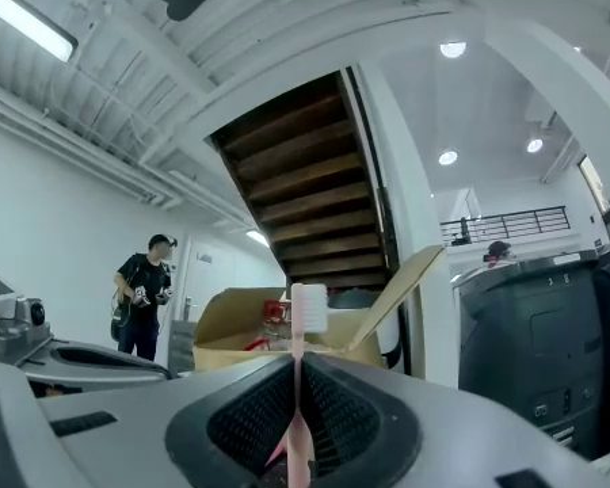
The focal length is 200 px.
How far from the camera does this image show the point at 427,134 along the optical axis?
4169 millimetres

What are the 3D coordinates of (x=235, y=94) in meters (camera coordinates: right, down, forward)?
(-0.486, -1.070, 1.234)

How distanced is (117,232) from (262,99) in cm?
219.3

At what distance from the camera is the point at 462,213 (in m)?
5.877

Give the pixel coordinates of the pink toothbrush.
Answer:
(298, 438)

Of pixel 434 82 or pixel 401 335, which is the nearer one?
pixel 401 335

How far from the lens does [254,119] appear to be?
1651 mm

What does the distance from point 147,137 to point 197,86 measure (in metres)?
1.041

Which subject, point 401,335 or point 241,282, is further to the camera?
point 241,282

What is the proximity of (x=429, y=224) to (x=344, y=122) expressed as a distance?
128.0 cm

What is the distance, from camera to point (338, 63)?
3.458 ft

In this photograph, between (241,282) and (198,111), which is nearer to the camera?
(198,111)

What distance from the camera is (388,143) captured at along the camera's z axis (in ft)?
2.562

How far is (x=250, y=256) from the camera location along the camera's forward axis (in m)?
3.787

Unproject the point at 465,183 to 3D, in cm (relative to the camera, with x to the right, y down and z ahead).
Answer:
(504.4, -192.8, 542.2)

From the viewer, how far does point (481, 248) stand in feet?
15.916

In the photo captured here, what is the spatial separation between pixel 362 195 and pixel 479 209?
6888 millimetres

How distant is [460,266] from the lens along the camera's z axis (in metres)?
5.350
